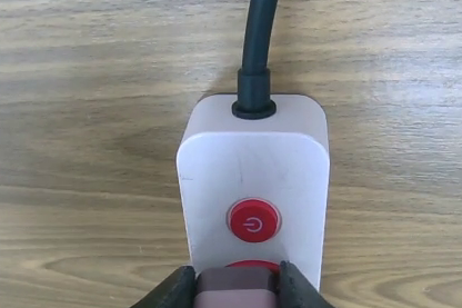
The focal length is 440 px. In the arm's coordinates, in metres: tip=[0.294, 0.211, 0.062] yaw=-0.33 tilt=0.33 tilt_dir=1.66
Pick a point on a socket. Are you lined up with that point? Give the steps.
Socket: pixel (252, 177)
Spot straight below the gripper: (236, 275)
Gap right in the picture ≈ 0.006 m
Gap up in the picture ≈ 0.036 m
Picture right, in the arm's axes = (cos(yaw), sin(yaw)) = (cos(-0.33), sin(-0.33)) = (0.946, -0.324)
Picture up, in the arm's axes = (-sin(yaw), cos(yaw)) = (0.324, 0.946)
Move = gap right * picture right + gap up * picture up = 0.006 * (0.946, -0.324) + 0.036 * (0.324, 0.946) = (0.017, 0.032) m
Target = tip + move = (0.294, 0.211) + (0.017, 0.032) = (0.311, 0.243) m
Length of the move = sqrt(0.017^2 + 0.032^2) = 0.036 m
Lined up (within 0.02 m)? 0.036 >= 0.02, so no
